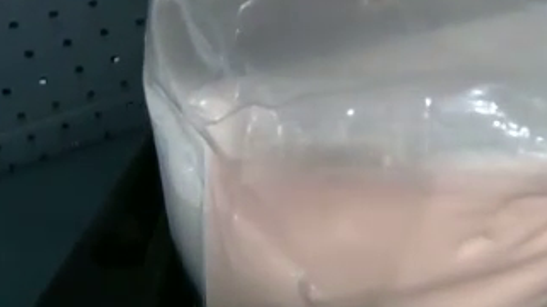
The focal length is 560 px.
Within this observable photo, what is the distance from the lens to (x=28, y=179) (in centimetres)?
45.9

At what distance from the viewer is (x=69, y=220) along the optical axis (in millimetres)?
436

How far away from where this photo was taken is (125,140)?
0.47 m

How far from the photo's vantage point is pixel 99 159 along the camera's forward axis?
46.7 centimetres

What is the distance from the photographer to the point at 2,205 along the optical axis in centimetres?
44.7

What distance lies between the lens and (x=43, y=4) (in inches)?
14.37

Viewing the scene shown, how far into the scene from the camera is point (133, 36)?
406mm

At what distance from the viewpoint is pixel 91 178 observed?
456 millimetres
